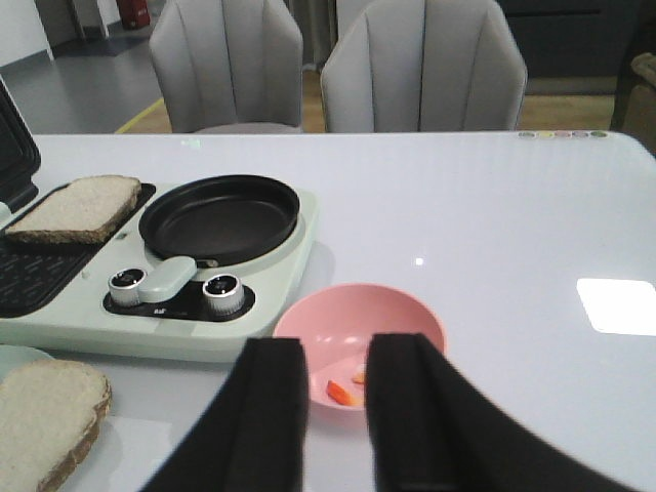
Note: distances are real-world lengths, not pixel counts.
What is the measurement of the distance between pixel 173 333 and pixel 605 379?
0.350 m

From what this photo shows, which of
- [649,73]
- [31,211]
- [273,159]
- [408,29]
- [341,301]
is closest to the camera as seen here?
[341,301]

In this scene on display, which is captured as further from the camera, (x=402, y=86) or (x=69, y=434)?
(x=402, y=86)

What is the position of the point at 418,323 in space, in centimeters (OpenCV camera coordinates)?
(7.7, 7.4, 41.8)

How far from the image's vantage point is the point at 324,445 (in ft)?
1.230

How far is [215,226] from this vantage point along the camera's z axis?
0.541m

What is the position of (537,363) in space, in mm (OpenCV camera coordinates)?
(180, 110, 432)

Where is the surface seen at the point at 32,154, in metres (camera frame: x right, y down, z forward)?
(-0.362, -0.099, 0.630)

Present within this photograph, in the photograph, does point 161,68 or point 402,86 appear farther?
point 161,68

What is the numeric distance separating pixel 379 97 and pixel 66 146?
736 millimetres

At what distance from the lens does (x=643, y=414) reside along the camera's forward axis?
384 millimetres

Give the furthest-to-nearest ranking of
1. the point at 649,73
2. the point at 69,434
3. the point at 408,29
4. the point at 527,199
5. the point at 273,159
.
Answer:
the point at 649,73 > the point at 408,29 > the point at 273,159 > the point at 527,199 > the point at 69,434

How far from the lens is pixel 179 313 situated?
0.421 metres

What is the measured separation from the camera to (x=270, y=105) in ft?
5.784

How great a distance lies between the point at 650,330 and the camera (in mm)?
456

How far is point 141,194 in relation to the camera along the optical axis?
607mm

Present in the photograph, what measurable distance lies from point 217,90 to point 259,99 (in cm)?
14.5

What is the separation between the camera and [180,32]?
1638 mm

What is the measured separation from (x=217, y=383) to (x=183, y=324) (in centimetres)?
6.2

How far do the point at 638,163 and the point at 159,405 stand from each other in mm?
701

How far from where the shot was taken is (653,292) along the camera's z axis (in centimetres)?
49.8

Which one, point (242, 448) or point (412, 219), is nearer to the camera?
point (242, 448)

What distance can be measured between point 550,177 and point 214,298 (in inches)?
20.35
